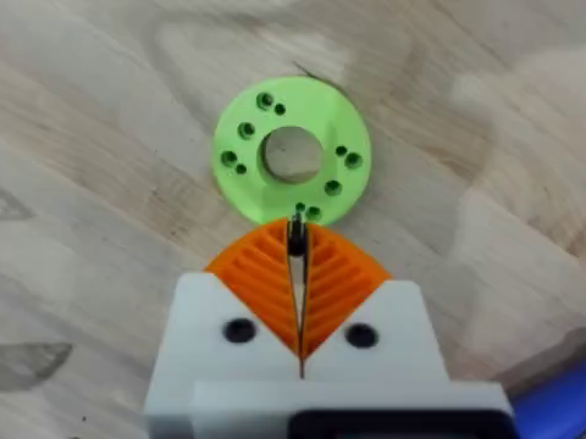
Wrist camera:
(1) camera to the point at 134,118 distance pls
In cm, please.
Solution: That's 26.5 centimeters.
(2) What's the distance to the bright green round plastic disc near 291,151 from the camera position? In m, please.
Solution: Maybe 0.265 meters.
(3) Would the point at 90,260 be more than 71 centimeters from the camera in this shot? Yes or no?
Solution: no
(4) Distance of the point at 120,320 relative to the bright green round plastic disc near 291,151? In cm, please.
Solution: Best guess: 17.3 centimeters.
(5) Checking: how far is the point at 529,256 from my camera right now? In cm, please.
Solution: Approximately 28.2 centimeters.
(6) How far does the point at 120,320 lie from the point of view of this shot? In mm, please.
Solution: Around 317 millimeters.
